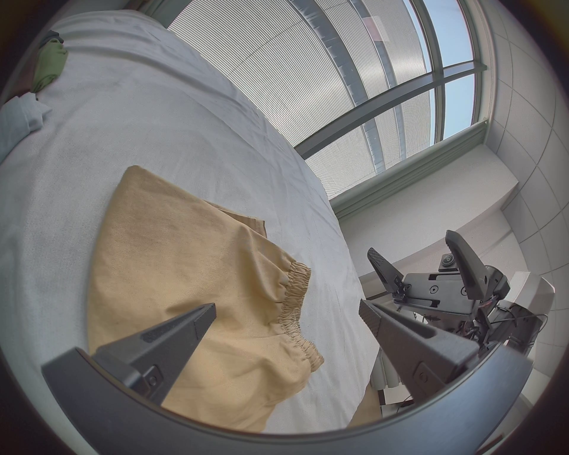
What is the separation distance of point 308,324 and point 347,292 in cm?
34.6

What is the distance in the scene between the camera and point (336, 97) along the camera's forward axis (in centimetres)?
93.6

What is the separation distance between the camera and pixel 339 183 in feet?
5.199

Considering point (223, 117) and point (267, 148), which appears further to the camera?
point (267, 148)

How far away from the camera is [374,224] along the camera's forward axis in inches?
68.56

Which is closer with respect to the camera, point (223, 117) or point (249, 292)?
point (249, 292)

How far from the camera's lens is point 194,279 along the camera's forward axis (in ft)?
0.337

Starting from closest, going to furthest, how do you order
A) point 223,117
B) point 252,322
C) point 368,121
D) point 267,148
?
point 252,322, point 223,117, point 267,148, point 368,121

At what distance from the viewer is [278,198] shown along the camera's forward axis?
0.412 meters

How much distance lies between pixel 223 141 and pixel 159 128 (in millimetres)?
153

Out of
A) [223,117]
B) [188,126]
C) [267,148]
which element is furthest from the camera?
[267,148]

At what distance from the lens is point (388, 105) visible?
0.888 m

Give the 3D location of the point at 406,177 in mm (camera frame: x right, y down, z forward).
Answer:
(1434, -596, 1473)

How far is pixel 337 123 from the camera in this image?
1.101 metres

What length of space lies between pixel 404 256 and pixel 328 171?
1.299 metres

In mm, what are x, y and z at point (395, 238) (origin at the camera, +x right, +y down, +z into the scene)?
(1314, 121, 1575)

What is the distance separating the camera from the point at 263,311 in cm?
17.1

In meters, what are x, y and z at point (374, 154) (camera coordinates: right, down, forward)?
(0.898, -0.740, 1.315)

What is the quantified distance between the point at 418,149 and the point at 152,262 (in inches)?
87.46

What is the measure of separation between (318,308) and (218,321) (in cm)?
25.6

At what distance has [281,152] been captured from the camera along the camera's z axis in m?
0.704

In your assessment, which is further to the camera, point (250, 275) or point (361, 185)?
point (361, 185)

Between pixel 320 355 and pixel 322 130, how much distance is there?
4.760 feet
